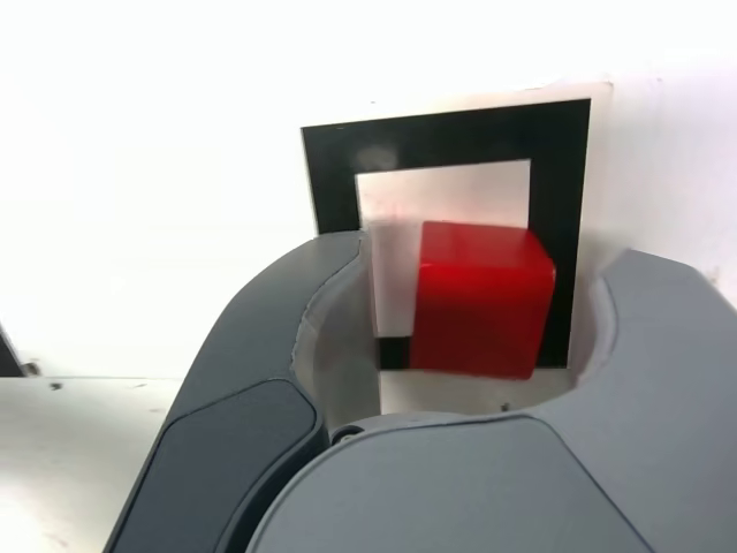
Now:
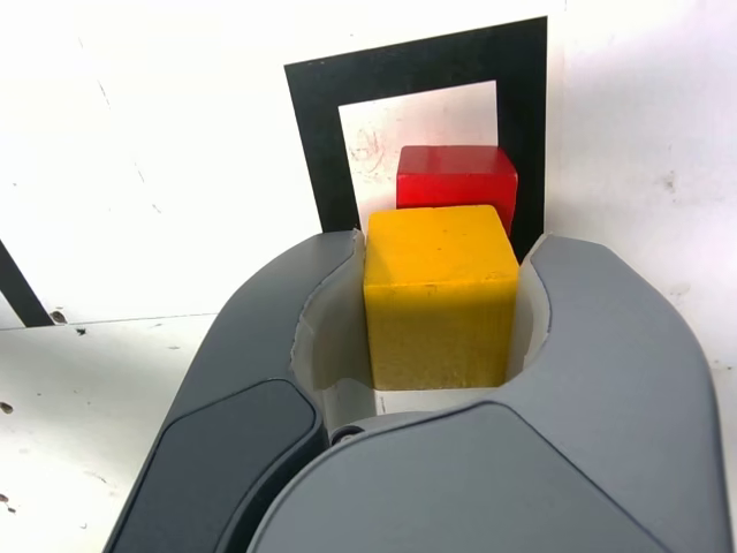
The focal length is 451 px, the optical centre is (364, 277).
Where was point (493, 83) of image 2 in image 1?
[527, 162]
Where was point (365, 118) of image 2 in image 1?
[385, 189]
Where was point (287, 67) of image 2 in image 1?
[304, 129]
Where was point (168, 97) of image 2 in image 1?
[172, 151]
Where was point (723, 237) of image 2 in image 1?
out of view
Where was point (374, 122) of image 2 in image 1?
[395, 194]
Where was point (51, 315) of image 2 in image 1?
[24, 366]
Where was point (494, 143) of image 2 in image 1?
[524, 224]
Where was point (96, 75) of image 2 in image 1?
[96, 123]
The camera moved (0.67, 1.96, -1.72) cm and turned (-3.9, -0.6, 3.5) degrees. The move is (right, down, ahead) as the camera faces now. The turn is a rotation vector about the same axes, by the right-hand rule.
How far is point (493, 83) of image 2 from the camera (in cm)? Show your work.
Same point in image 1: (527, 162)
Lens distortion: small
Without the rotation = (527, 162) rotated by (3.9, 0.6, -3.5) degrees = (527, 118)
Parallax in y = 118 − 83 = 35 px
Pixels from centre = 118 − 277 = -159 px
Depth = (focal length × move down − pixels from centre × move ahead) ÷ parallax = (451 × 1.96 − (-159) × (-1.72)) ÷ 35 = (883.96 − 273.48) ÷ 35 = 610.48 ÷ 35 = 17.4 cm
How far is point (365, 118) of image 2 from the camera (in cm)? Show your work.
Same point in image 1: (385, 189)
Lens distortion: small
Without the rotation = (385, 189) rotated by (3.9, 0.6, -3.5) degrees = (384, 155)
Parallax in y = 155 − 118 = 37 px
Pixels from centre = 155 − 277 = -122 px
Depth = (focal length × move down − pixels from centre × move ahead) ÷ parallax = (451 × 1.96 − (-122) × (-1.72)) ÷ 37 = (883.96 − 209.84) ÷ 37 = 674.12 ÷ 37 = 18.2 cm
